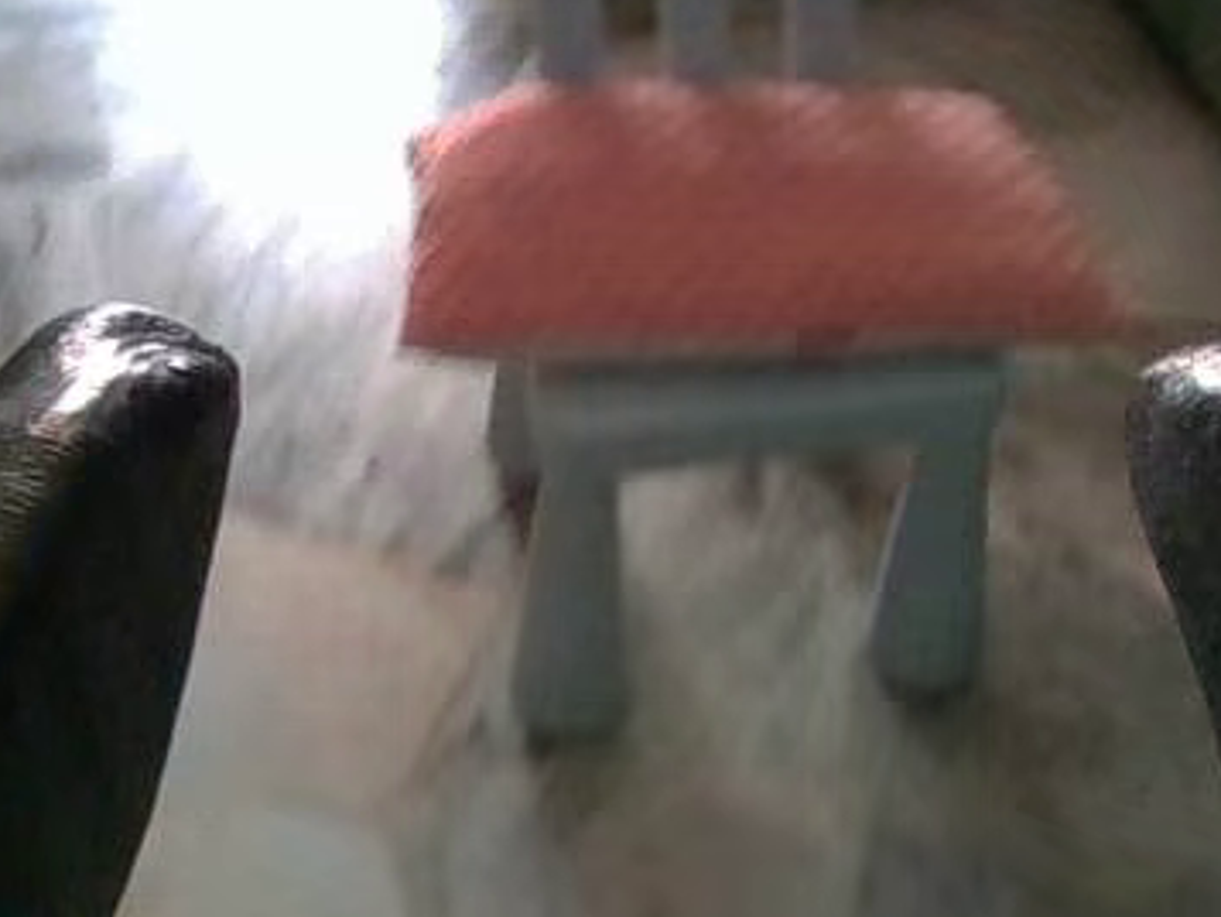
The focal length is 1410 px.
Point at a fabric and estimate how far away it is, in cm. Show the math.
Location: (651, 213)
Opposite edges: (419, 221), (1069, 208)
Size in pixels = √((1069 − 419)² + (221 − 208)²) = 650 px
Actual size ≈ 39.2 cm
Distance from the camera = focal length × actual size ÷ size in pixels = 1410 × 39.2 ÷ 650 = 85.0 cm
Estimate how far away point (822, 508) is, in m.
1.106
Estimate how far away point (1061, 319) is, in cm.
80.9
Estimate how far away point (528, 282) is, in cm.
80.2
